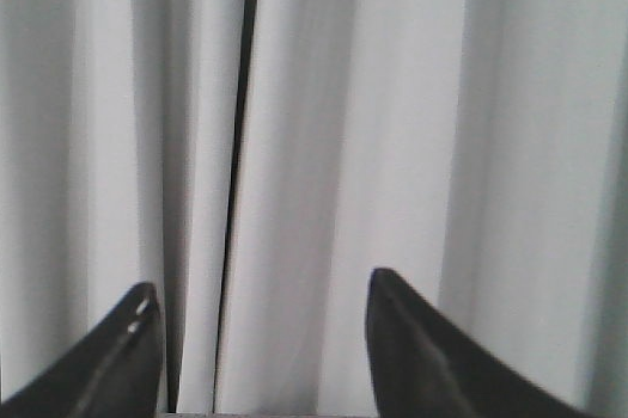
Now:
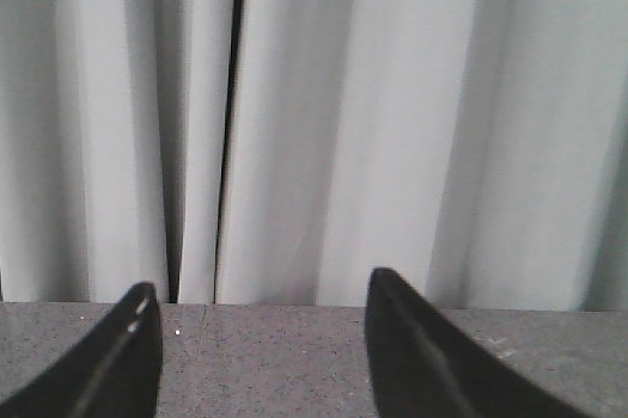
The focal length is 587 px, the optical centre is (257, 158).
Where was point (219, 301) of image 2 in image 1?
[218, 411]
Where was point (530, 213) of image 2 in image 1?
[526, 317]
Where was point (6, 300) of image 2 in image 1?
hidden
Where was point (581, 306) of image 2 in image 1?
hidden
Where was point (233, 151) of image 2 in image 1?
[234, 256]
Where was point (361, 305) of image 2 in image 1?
[363, 414]
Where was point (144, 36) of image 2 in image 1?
[151, 148]
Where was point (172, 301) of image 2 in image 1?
[171, 411]
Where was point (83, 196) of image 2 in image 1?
[86, 301]
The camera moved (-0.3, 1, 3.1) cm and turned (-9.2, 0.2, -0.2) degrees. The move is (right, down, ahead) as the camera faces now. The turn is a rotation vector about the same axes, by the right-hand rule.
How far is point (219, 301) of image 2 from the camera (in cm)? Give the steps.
Same point in image 1: (218, 411)
Lens distortion: small
Corrected for the turn = (218, 411) rotated by (9.2, -0.2, 0.2) degrees = (217, 306)
Parallax in y = 306 - 301 = 5 px, too small to triangulate
Depth ≈ 66.9 cm
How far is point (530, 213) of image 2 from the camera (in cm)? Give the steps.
Same point in image 1: (526, 317)
Lens distortion: small
Corrected for the turn = (526, 317) rotated by (9.2, -0.2, 0.2) degrees = (515, 220)
Parallax in x = 515 - 530 = -15 px
Pixels from centre = 515 - 257 = 258 px
Depth = (focal length × move right - pixels from centre × move ahead) / parallax = (587 × (-0.3) - 258 × 3.1) / (-15) = (-176.1 - 799.8) / (-15) = -975.9 / (-15) = 65.1 cm
